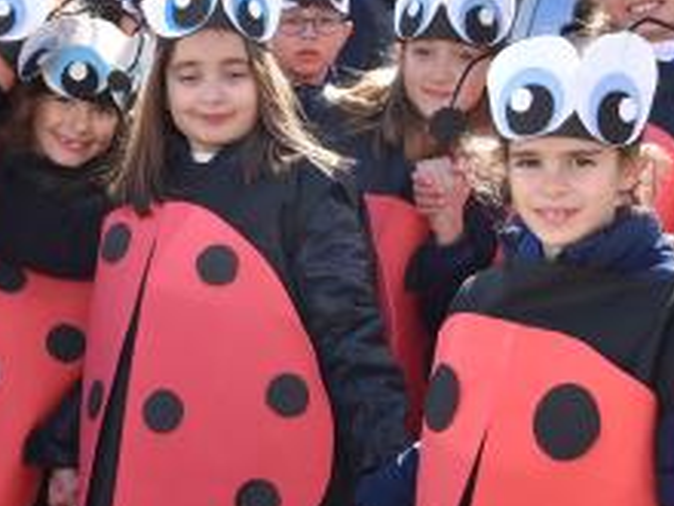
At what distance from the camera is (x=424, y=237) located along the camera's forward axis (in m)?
3.67

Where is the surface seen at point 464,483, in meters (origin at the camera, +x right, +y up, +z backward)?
(0.20, -0.36, -2.62)

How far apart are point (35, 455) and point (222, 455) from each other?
579 millimetres

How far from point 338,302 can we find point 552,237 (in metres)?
0.51

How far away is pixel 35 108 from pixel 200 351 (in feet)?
2.51

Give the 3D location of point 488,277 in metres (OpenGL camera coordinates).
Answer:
(0.25, -0.04, -2.73)

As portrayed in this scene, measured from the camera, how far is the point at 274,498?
3.02 metres

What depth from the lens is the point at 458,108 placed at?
3.49m

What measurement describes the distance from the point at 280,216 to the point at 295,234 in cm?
4

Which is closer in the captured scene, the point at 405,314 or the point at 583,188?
the point at 583,188

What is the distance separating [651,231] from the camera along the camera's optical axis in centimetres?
266

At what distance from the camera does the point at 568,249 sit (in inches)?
105

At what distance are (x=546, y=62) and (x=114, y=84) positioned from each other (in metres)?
1.09

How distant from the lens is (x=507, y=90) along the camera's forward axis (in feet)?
8.74

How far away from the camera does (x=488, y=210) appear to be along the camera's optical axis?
364cm

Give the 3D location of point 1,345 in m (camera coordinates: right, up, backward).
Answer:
(-0.70, -0.19, -3.41)

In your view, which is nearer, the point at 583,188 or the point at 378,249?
the point at 583,188

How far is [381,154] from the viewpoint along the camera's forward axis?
3.71 m

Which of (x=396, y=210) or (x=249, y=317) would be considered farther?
(x=396, y=210)

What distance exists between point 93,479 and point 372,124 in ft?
3.68

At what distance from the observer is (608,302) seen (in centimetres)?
259
